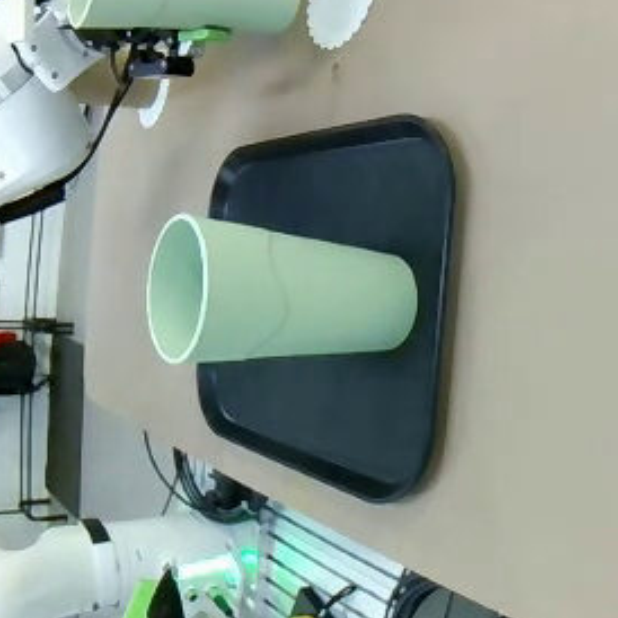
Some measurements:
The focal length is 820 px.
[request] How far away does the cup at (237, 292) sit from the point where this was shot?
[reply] 44.2 cm
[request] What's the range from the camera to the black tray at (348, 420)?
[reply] 59.9 cm
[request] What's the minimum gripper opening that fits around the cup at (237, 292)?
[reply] 7.1 cm
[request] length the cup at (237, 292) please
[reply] 17.3 cm
